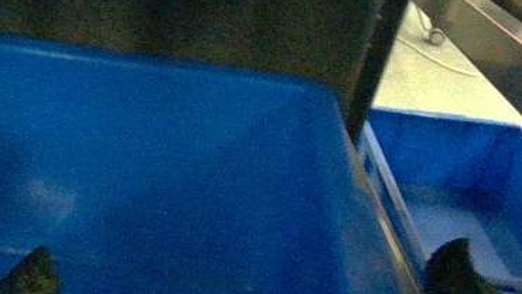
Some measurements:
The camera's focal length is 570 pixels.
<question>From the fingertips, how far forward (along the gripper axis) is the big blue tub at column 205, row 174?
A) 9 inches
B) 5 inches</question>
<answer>A) 9 inches</answer>
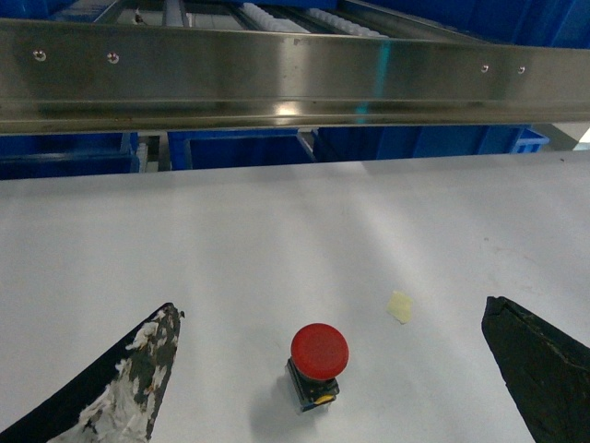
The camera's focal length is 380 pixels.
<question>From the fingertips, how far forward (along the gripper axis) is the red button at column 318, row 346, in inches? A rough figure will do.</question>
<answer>4 inches</answer>
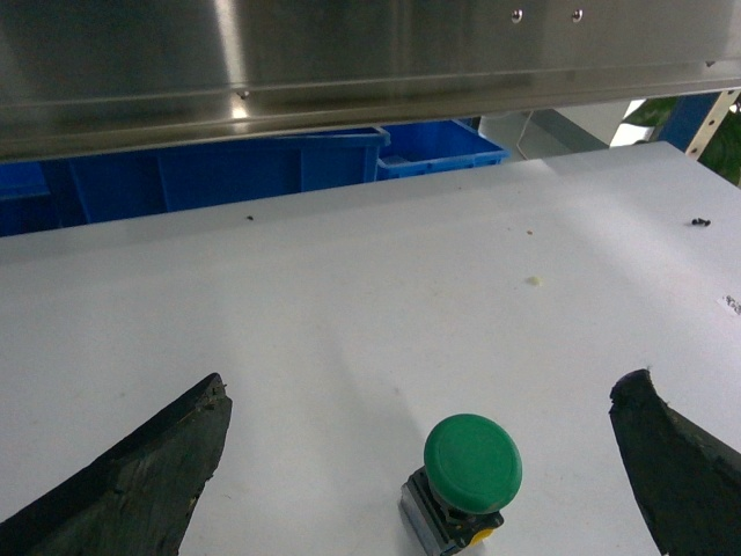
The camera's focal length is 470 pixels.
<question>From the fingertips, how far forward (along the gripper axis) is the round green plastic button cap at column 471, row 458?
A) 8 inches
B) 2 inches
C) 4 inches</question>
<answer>B) 2 inches</answer>
